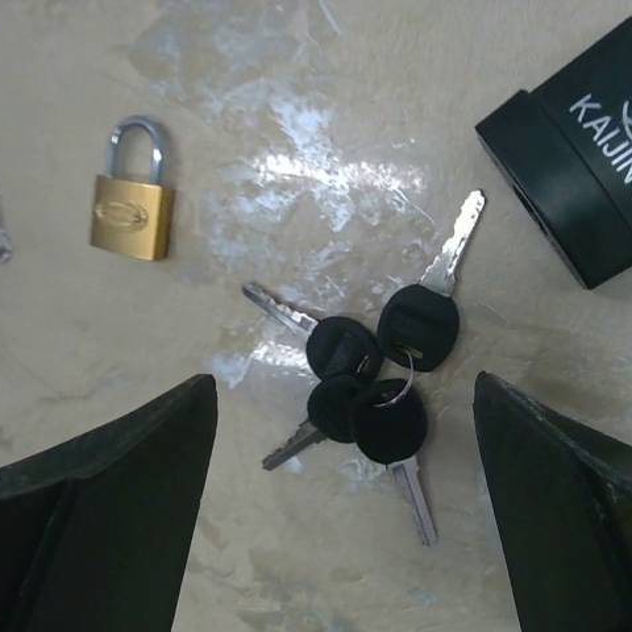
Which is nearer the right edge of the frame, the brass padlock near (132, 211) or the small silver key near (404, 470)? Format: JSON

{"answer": "the small silver key"}

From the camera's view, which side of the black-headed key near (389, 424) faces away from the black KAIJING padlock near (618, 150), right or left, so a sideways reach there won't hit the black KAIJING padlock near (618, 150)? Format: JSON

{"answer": "left"}

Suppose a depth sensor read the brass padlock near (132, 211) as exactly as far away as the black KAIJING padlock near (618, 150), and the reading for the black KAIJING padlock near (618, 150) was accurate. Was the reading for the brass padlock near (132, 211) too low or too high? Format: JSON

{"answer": "too low"}

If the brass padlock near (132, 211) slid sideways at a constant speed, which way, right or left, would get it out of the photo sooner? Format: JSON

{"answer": "left"}

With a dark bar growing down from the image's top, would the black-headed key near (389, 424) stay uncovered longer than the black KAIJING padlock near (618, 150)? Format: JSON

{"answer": "yes"}

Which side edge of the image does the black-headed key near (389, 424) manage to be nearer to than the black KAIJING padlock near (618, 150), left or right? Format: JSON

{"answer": "left"}

